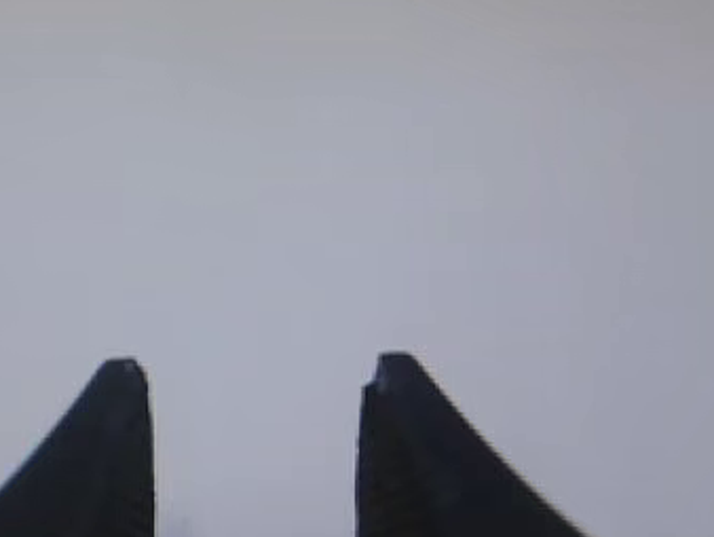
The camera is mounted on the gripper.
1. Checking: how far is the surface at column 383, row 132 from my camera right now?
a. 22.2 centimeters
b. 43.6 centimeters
b
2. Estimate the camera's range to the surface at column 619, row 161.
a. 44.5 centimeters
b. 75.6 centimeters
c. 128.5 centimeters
a
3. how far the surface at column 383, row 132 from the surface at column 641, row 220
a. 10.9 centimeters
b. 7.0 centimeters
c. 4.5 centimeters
a
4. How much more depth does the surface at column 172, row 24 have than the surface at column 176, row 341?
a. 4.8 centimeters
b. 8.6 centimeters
b
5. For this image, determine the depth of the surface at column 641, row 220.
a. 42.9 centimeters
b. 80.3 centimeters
a
